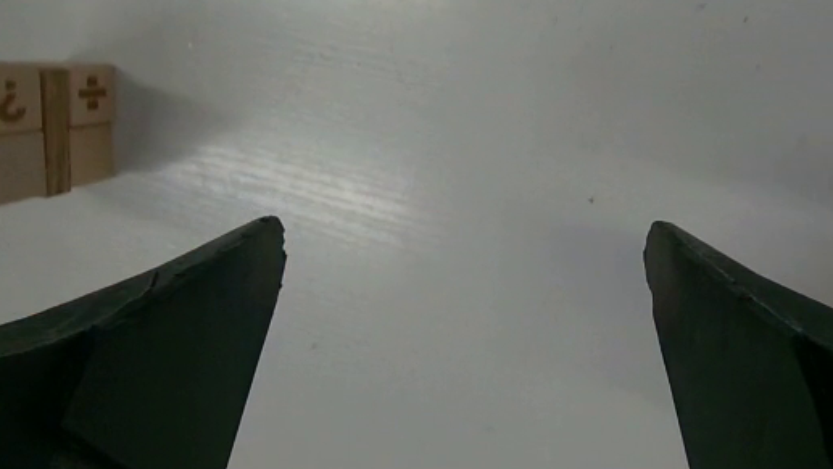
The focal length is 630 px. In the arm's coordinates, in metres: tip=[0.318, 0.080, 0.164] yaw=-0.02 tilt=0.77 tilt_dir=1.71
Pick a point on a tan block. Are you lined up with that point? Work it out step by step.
Tan block: at (15, 157)
Spot straight below the gripper: (527, 155)
Offset right in the image ≈ -0.216 m
Offset up in the image ≈ 0.003 m
Image right, in the arm's axes = (cos(yaw), sin(yaw)) = (cos(-0.02), sin(-0.02)) = (1.000, -0.020)
Image up, in the arm's axes = (-sin(yaw), cos(yaw)) = (0.020, 1.000)
Move = offset right × image right + offset up × image up = -0.216 × (1.000, -0.020) + 0.003 × (0.020, 1.000) = (-0.216, 0.007) m
Target = tip + move = (0.318, 0.080) + (-0.216, 0.007) = (0.102, 0.087) m
Distance to move = √((-0.216)² + 0.007²) = 0.216 m
Lined up (within 0.02 m)? 0.216 ≥ 0.02, so no
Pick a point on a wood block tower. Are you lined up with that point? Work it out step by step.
Wood block tower: at (33, 121)
Spot straight below the gripper: (527, 155)
Offset right in the image ≈ -0.214 m
Offset up in the image ≈ 0.018 m
Image right, in the arm's axes = (cos(yaw), sin(yaw)) = (cos(-0.02), sin(-0.02)) = (1.000, -0.020)
Image up, in the arm's axes = (-sin(yaw), cos(yaw)) = (0.020, 1.000)
Move = offset right × image right + offset up × image up = -0.214 × (1.000, -0.020) + 0.018 × (0.020, 1.000) = (-0.214, 0.022) m
Target = tip + move = (0.318, 0.080) + (-0.214, 0.022) = (0.104, 0.102) m
Distance to move = √((-0.214)² + 0.022²) = 0.215 m
Lined up (within 0.02 m)? 0.215 ≥ 0.02, so no
